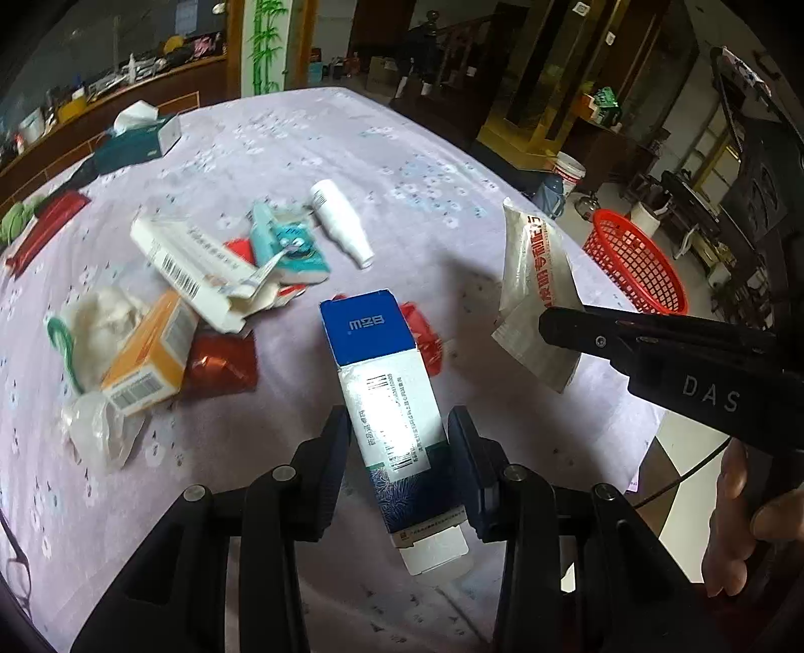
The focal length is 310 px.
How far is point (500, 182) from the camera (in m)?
0.390
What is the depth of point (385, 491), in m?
0.105
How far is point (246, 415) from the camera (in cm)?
17.0
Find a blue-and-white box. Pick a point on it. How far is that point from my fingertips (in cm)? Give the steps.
Where the fingertips would meet: pixel (400, 415), depth ≈ 13.1 cm
Blue-and-white box: pixel (390, 397), depth ≈ 11.5 cm
Forward = object depth - fingertip depth = 11.5 - 13.1 = -1.6 cm
Right of the fingertips ≈ -0.4 cm
Down from the fingertips ≈ -1.1 cm
Distance = sqrt(forward^2 + right^2 + down^2) = sqrt((-1.6)^2 + (-0.4)^2 + (-1.1)^2) = 2.0 cm
